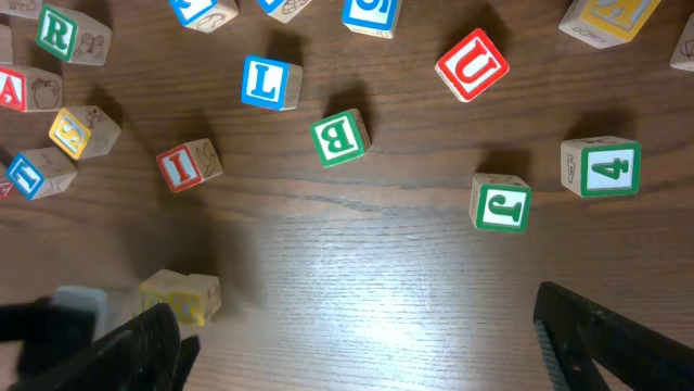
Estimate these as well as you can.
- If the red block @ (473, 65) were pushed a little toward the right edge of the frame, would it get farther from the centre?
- yes
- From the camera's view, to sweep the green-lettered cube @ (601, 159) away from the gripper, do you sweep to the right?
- yes
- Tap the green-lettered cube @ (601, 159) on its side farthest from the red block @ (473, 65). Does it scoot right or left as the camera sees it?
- left
